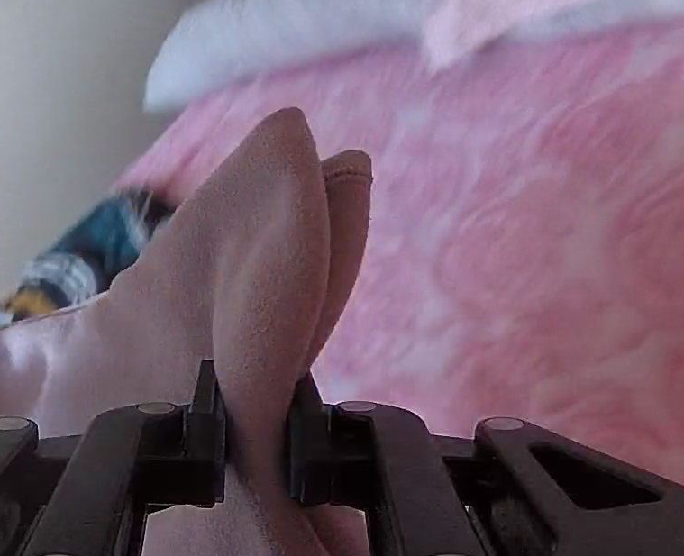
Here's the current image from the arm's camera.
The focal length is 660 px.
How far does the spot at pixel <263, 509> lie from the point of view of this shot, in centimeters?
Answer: 10.3 centimeters
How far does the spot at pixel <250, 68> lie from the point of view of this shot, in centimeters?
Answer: 97.8 centimeters
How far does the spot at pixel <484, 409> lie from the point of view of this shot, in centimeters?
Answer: 42.1 centimeters
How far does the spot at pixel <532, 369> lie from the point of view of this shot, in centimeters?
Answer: 42.0 centimeters
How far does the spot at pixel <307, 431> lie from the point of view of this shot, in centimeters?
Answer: 9.8 centimeters
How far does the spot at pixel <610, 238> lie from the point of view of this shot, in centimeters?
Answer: 45.4 centimeters
